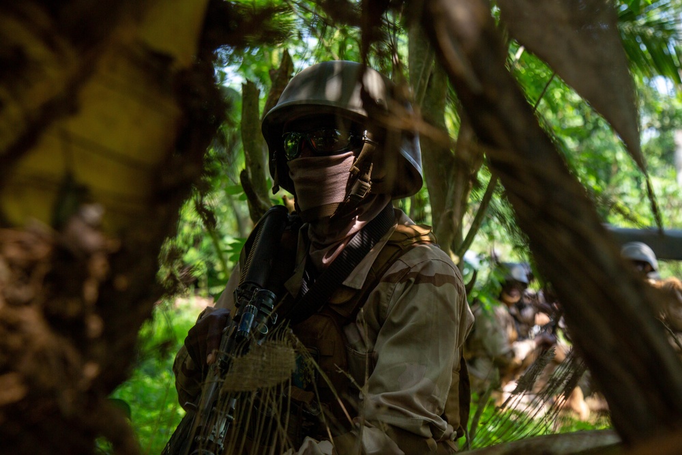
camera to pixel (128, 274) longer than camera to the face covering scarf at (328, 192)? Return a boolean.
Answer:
false
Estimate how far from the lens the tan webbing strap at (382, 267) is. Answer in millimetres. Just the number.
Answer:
1570
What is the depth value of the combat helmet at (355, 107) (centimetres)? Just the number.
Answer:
164.4
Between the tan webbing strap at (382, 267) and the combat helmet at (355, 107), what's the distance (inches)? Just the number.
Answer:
11.8
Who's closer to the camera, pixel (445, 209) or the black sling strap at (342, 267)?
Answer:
black sling strap at (342, 267)
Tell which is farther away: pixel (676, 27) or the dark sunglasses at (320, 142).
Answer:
pixel (676, 27)
